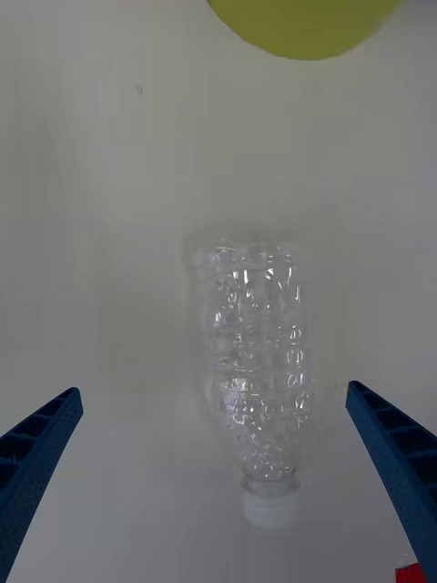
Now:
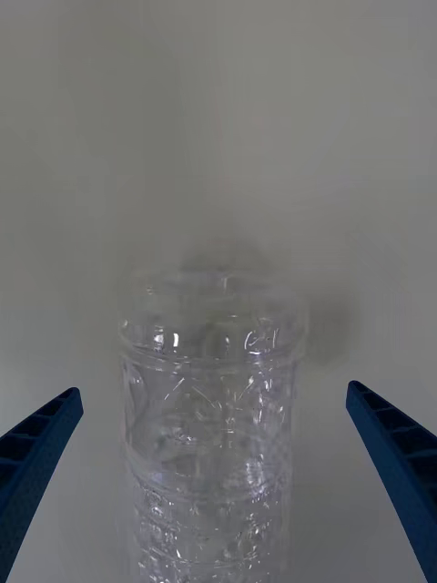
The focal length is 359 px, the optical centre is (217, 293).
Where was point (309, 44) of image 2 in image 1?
[283, 121]
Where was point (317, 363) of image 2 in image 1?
[315, 301]
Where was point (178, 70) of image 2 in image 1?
[214, 135]
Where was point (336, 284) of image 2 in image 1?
[318, 251]
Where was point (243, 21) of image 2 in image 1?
[247, 111]
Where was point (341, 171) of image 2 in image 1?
[311, 186]
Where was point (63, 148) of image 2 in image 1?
[150, 178]
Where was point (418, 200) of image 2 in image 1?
[356, 201]
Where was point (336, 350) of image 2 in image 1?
[325, 292]
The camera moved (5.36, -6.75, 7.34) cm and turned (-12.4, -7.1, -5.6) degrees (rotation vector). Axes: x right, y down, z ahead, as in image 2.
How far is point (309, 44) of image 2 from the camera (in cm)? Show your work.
In image 1: (283, 121)
Lens distortion: small
Without the rotation = (283, 121) rotated by (12.4, 7.1, 5.6) degrees = (368, 15)
Disparity in x = 368 - 309 = 59 px
Pixels from centre = 368 - 217 = 151 px
Depth = (focal length × move right - pixels from centre × move ahead) / disparity = (359 × 5.36 - 151 × 7.34) / 59 = (1924.24 - 1108.34) / 59 = 815.9 / 59 = 13.8 cm
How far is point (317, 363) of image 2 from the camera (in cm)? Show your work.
In image 1: (315, 301)
Lens distortion: small
Without the rotation = (315, 301) rotated by (12.4, 7.1, 5.6) degrees = (369, 234)
Disparity in y = 234 - 363 = -129 px
Pixels from centre = 234 - 293 = -59 px
Depth = (focal length × move down - pixels from centre × move ahead) / disparity = (359 × (-6.75) - (-59) × 7.34) / (-129) = (-2423.25 - (-433.06)) / (-129) = -1990.19 / (-129) = 15.4 cm
